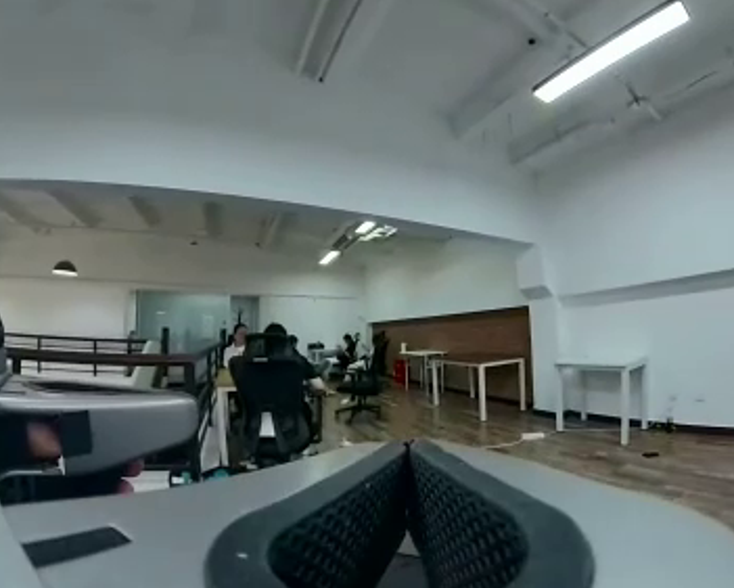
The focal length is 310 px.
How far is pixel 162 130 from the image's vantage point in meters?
2.274

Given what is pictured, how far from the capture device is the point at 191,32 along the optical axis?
7.606 feet

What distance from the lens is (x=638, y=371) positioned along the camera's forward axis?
8.802 ft

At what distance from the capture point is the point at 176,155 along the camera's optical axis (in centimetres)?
230.1

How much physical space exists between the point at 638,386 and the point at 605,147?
2770 mm

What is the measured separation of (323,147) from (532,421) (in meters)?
3.906

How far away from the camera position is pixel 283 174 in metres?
2.607

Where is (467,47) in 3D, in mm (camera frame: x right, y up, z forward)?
(876, 2312, 2401)

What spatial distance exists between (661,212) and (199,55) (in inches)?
188.53

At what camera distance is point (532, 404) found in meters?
4.059

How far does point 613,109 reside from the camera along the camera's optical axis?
2.431 metres

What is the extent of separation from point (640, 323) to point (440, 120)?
3249 mm

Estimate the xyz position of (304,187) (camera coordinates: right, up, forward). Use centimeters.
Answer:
(-55.2, 91.5, 266.0)

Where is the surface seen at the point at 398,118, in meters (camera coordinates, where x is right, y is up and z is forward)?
(0.304, 1.897, 3.141)

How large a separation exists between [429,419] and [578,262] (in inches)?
111.63

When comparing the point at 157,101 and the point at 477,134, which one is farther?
the point at 477,134

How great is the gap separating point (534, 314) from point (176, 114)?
4.520m

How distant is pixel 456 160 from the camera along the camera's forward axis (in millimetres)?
3357

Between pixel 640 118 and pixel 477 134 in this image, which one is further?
pixel 477 134

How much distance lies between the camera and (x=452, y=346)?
18.750 feet

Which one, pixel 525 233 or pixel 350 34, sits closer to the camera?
pixel 350 34
